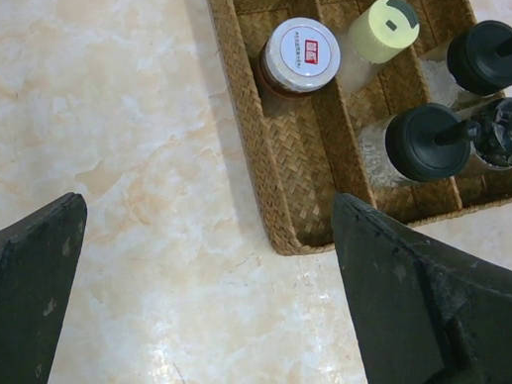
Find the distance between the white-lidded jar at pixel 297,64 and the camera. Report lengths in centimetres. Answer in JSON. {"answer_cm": 34.6}
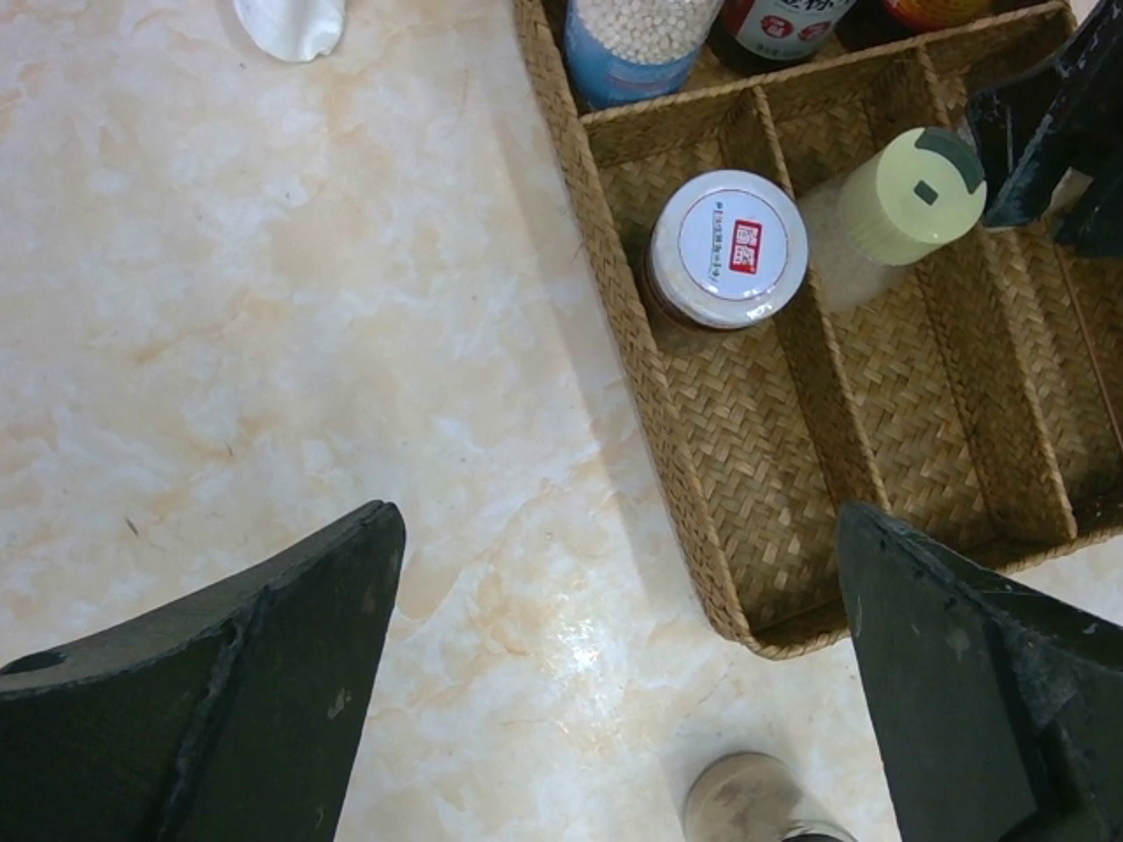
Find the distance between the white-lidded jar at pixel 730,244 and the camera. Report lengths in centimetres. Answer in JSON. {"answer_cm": 29.7}
